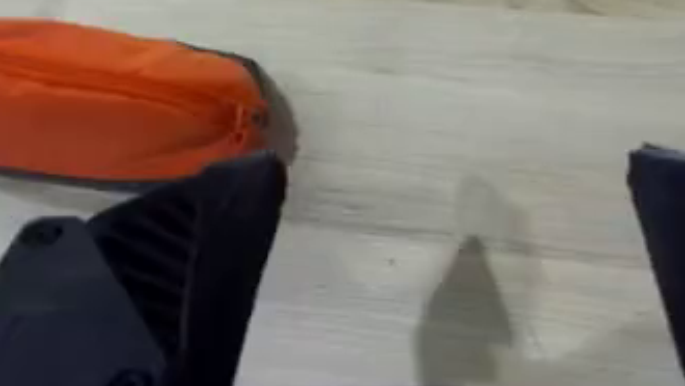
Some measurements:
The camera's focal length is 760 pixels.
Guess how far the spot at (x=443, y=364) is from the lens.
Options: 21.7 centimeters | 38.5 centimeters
38.5 centimeters
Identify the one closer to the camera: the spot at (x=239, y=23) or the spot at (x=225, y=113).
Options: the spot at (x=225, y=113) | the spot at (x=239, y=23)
the spot at (x=225, y=113)
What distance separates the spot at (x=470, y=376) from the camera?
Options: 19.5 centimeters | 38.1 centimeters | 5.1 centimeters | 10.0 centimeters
38.1 centimeters
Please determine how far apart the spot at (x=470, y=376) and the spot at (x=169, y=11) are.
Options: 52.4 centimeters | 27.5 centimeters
27.5 centimeters
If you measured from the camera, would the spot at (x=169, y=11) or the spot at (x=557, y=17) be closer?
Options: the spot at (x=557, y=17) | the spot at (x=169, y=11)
the spot at (x=557, y=17)
